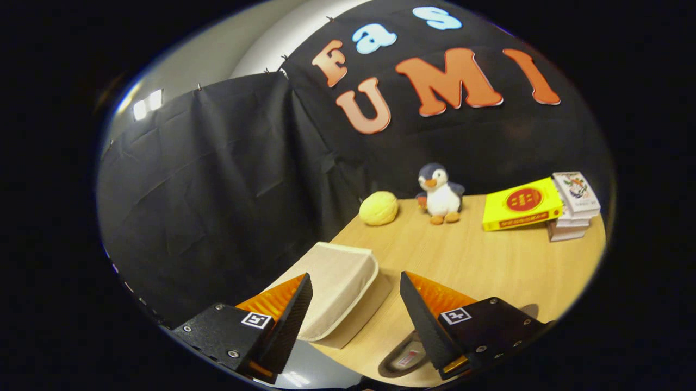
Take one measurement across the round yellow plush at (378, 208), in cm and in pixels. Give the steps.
Physical size ≈ 16.0 cm
Edge pixels: (359, 208), (397, 208)
Apparent size = 397 − 359 = 38 px
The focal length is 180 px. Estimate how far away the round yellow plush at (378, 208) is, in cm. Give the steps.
Depth = focal length × physical size ÷ apparent size = 180 × 16.0 ÷ 38 = 75.8 cm
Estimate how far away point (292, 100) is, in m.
1.003
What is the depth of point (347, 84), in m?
0.750
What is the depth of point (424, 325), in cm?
7.0
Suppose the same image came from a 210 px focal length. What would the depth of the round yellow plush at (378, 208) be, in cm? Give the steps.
Depth = focal length × physical size ÷ apparent size = 210 × 16.0 ÷ 38 = 88.4 cm
